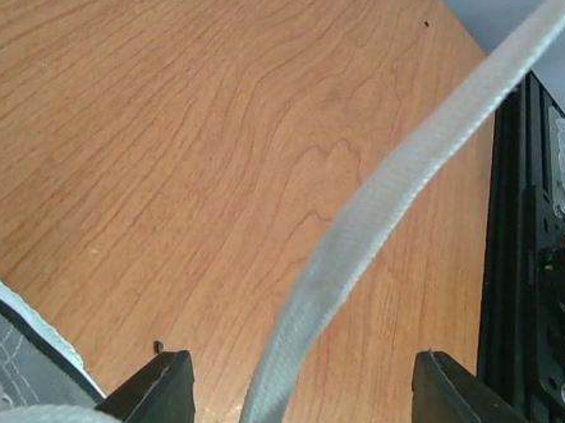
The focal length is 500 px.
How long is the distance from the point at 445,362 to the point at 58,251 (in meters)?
0.14

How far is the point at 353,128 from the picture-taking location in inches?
12.18

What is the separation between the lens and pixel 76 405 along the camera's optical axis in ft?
0.41

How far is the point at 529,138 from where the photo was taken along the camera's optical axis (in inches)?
19.75

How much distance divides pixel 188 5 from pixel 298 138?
8.9 cm

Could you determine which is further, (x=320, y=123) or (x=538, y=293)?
(x=538, y=293)

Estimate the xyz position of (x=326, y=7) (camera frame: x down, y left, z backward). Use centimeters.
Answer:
(-14.2, -3.1, -34.3)

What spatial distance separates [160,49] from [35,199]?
0.10 metres

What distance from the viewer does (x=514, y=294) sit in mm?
351

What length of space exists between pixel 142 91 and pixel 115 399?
0.546 ft

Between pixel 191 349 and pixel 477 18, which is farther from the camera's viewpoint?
pixel 477 18

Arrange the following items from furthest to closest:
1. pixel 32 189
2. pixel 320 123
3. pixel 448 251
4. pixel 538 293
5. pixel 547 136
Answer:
pixel 547 136 > pixel 538 293 > pixel 448 251 > pixel 320 123 > pixel 32 189

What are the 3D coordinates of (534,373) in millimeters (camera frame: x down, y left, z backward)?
(105, -163, -317)

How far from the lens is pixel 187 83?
0.24 metres

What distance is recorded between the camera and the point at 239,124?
248 millimetres

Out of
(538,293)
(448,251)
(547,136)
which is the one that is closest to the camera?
(448,251)

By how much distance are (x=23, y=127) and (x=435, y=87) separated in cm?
32.5

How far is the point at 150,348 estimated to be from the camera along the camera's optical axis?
0.585 ft

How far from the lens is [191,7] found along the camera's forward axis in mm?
256

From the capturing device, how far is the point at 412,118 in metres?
0.36

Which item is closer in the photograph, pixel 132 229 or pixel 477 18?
pixel 132 229

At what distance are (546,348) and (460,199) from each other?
0.384 feet

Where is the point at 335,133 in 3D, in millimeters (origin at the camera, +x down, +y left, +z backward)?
(-46, -32, -296)
